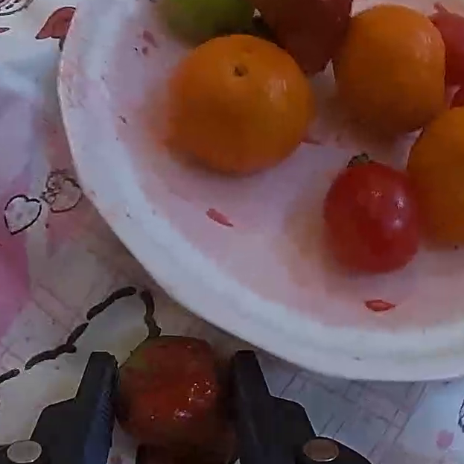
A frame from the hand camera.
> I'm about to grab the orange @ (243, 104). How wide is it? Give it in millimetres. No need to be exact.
roughly 43 millimetres
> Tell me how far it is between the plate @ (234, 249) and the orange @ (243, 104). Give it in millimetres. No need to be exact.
They're about 41 millimetres apart.
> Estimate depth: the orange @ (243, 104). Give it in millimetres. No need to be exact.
120 millimetres.
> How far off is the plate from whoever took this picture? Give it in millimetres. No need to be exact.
About 132 millimetres.
